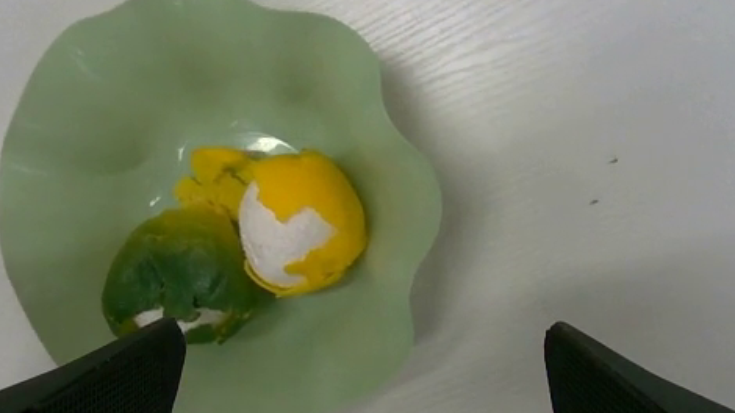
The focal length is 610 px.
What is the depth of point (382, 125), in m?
0.268
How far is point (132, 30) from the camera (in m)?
0.284
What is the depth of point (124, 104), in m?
0.314
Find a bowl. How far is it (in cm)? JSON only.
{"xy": [191, 66], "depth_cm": 30.5}
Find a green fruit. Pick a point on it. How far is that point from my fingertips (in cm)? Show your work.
Where the fingertips would meet: pixel (362, 332), depth ~ 14.9 cm
Green fruit: pixel (177, 266), depth ~ 30.2 cm
Forward = object depth - fingertip depth = 30.2 - 14.9 = 15.3 cm
Right of the fingertips ~ -9.8 cm
Down from the fingertips ~ -1.5 cm
Total distance = sqrt(forward**2 + right**2 + down**2) = sqrt(15.3**2 + (-9.8)**2 + (-1.5)**2) = 18.2 cm
